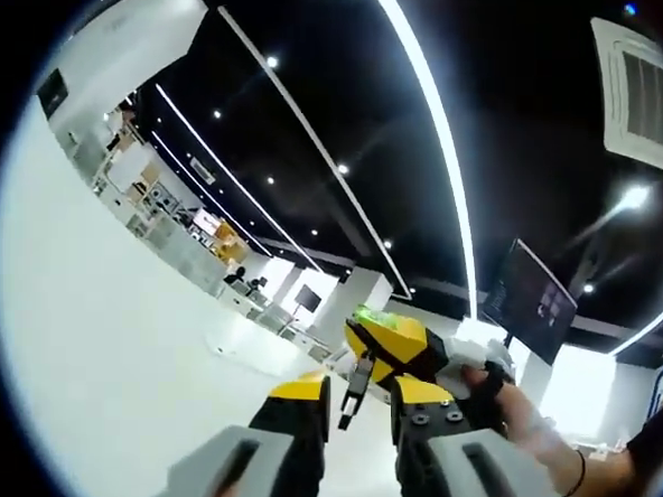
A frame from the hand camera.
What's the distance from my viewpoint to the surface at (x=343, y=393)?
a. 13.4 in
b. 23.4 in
b
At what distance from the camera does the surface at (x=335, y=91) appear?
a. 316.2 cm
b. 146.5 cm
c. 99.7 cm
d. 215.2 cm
d
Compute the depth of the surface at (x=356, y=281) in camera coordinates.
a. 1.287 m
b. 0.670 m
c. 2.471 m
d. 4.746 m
d
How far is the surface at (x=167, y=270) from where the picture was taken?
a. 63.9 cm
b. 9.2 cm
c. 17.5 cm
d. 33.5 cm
a
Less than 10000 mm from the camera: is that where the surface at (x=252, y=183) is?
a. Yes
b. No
a
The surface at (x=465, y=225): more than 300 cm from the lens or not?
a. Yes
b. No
b
